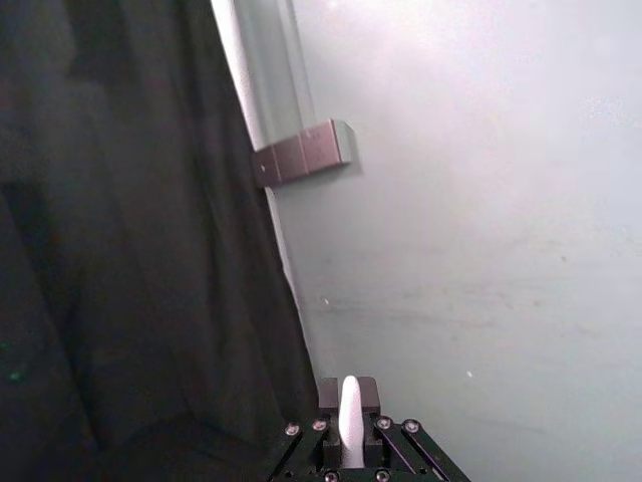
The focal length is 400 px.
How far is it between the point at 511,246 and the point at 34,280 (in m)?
0.866

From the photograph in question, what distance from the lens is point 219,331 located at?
94.8 cm

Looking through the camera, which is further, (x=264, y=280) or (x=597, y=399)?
(x=264, y=280)

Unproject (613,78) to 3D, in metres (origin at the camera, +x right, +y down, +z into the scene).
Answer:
(0.385, -0.214, 0.514)

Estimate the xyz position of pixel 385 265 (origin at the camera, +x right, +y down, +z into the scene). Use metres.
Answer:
(0.133, 0.049, 0.807)

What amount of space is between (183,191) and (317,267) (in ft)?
1.173

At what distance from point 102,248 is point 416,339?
67.8 centimetres

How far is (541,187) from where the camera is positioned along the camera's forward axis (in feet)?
1.948

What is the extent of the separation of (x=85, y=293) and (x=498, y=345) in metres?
0.805

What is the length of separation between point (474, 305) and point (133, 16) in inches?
36.79

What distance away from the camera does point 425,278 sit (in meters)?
0.754

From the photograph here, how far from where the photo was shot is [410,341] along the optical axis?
2.643 ft

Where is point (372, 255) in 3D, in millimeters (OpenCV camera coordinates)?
(109, 29, 825)

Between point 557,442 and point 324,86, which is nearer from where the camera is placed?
point 557,442

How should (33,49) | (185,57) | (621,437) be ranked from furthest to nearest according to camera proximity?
(185,57) → (33,49) → (621,437)

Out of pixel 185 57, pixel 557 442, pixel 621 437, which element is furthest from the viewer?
pixel 185 57

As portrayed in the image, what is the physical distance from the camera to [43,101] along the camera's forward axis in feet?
2.541

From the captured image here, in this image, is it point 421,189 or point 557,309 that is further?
point 421,189

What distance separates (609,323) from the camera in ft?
1.878

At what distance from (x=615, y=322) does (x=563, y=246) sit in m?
0.128

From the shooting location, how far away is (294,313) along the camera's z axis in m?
0.972

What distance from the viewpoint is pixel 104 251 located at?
0.828 m

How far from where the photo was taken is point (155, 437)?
829 millimetres
